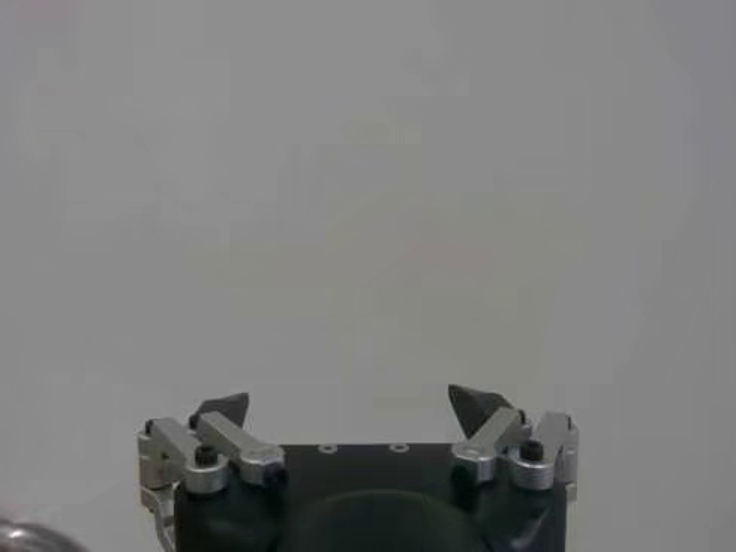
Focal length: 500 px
> Please determine whether the point at (32, 173) is closer to the camera than the plain wall at (341, 195). Answer yes or no.
no
> Let me know the depth of the point at (369, 132).
476 mm
> quick check: the point at (601, 495) or the point at (269, 144) closer to cam?
the point at (601, 495)
> how far between the point at (254, 71) and the plain wall at (341, 195)
170 mm
> For this image, determine the depth of the point at (254, 71).
516 mm
> How far apart are the point at (269, 144) and the point at (39, 228) in real space, point to point?
351 mm
> Need depth of the point at (39, 228) from the camera.
612 mm
> How far does the point at (652, 317) lie from the point of view of this shot?
405 mm
